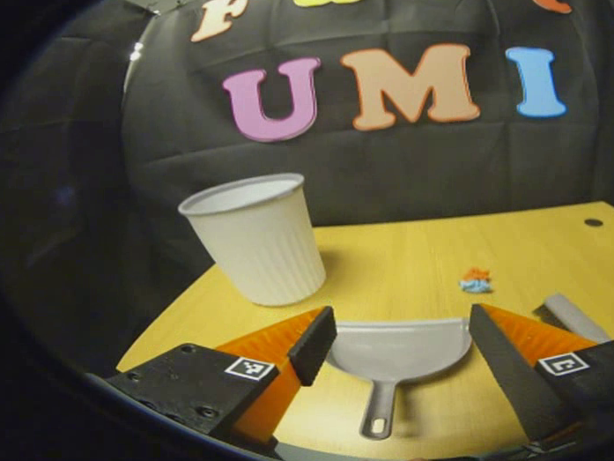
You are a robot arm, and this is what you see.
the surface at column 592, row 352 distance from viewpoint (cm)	4.5
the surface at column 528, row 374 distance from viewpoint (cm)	5.6
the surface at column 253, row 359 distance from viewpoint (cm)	9.4
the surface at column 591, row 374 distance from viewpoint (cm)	3.7
